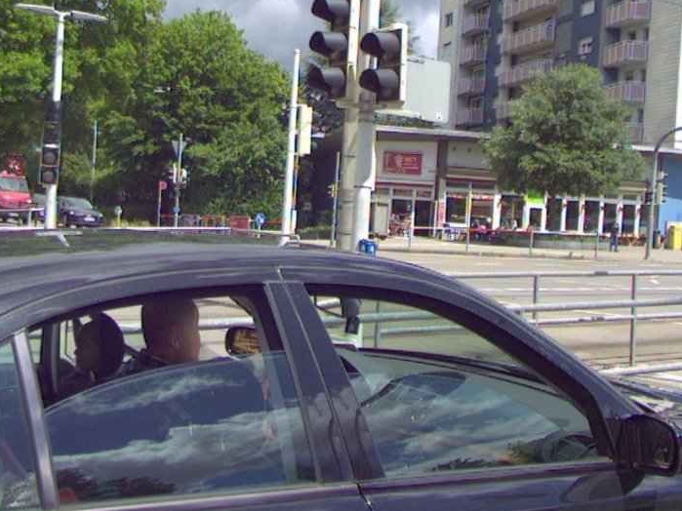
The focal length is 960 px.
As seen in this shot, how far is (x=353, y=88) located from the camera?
7.78 metres

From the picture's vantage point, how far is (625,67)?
72284 mm

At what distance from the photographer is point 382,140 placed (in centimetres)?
6009

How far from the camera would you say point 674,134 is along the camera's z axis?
67741mm

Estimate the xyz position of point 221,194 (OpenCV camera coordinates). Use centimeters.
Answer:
(-753, -366, 5947)

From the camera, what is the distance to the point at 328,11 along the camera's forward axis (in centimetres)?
758

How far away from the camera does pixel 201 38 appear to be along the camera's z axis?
62.3 meters

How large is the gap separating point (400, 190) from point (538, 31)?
26.4 metres

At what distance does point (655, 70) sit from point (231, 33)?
95.0 feet

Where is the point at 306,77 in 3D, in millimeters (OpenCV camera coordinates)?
(-283, -1365, 7644)

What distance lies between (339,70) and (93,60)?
28349 millimetres

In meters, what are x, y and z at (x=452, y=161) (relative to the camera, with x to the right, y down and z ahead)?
(6.49, -5.53, 59.74)

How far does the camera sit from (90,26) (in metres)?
29.3

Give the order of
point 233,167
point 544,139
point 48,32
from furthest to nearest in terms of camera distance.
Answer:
1. point 233,167
2. point 544,139
3. point 48,32

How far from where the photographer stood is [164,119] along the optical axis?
6104cm

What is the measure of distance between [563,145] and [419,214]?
1571 centimetres

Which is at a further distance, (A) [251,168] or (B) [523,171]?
(A) [251,168]

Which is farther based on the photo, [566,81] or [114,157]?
[114,157]

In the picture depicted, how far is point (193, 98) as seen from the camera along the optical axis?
60952mm

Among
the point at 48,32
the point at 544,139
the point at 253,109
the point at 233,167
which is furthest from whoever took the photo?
the point at 253,109

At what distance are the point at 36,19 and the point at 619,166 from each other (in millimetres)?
33181

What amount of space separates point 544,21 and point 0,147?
192ft
